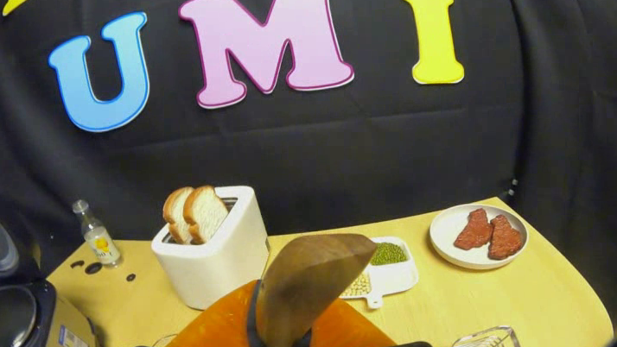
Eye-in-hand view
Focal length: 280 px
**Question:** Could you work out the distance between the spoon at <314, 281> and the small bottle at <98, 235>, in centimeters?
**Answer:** 61.6 centimeters

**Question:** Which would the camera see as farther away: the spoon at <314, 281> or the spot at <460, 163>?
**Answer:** the spot at <460, 163>

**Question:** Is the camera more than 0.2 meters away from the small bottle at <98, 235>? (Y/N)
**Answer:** Y

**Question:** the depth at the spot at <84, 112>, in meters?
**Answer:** 0.521 meters

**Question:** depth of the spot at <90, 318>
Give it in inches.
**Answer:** 13.2 inches

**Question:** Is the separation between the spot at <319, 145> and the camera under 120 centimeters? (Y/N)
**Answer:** Y

